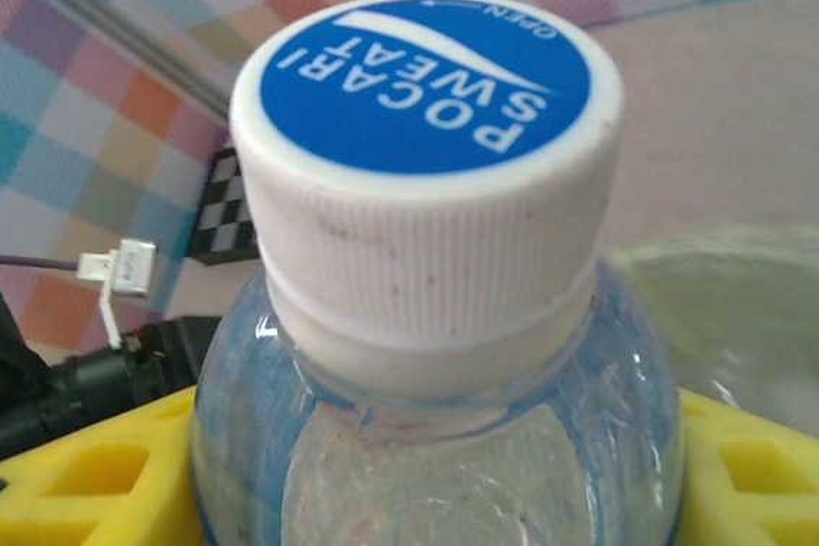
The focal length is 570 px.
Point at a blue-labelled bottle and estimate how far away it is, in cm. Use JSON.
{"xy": [432, 373], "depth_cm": 6.1}
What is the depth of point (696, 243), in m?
0.237
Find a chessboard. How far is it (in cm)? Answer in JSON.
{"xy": [223, 236], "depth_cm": 79.6}
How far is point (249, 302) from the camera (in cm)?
8.1
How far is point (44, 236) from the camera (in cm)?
76.8
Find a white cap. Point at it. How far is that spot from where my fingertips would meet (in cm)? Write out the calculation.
Where the fingertips would meet: pixel (429, 415), depth ~ 9.3 cm
White cap: pixel (425, 137), depth ~ 5.4 cm
Ahead = object depth - fingertip depth = 5.4 - 9.3 = -3.9 cm
Right of the fingertips ~ -0.1 cm
Down from the fingertips ~ -4.1 cm
Total distance = sqrt(ahead**2 + right**2 + down**2) = sqrt((-3.9)**2 + (-0.1)**2 + (-4.1)**2) = 5.7 cm
